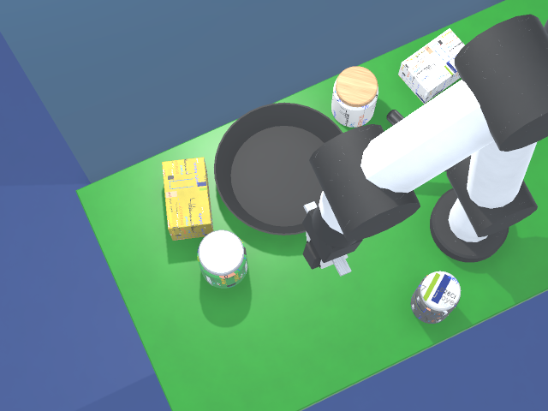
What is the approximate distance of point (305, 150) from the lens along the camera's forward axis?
1678 millimetres

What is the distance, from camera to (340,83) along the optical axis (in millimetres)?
1608

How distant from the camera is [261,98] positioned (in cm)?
261.0

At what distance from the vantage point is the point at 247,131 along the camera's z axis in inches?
65.97

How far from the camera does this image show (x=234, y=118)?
2654mm

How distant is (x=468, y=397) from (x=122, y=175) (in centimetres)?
121.2

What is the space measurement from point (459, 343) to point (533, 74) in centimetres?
161.3

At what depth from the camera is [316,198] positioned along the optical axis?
65.01 inches

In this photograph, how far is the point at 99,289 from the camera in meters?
2.527

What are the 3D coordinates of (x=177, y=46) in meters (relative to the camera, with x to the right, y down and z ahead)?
(-0.215, -0.355, 2.128)

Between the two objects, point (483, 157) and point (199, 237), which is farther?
point (199, 237)

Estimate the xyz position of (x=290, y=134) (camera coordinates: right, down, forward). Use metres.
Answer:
(0.030, -0.127, 1.687)

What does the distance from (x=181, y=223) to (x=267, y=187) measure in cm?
18.0

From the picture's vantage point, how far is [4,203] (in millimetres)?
2600

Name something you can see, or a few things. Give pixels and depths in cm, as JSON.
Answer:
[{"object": "box", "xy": [432, 66], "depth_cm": 167.1}, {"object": "pan", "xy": [272, 165], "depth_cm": 166.9}]

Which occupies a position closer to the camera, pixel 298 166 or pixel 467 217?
pixel 467 217

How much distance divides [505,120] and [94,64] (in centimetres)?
124.9

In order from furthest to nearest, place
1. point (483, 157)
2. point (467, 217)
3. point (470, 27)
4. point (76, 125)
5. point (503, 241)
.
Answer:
point (76, 125), point (470, 27), point (503, 241), point (467, 217), point (483, 157)
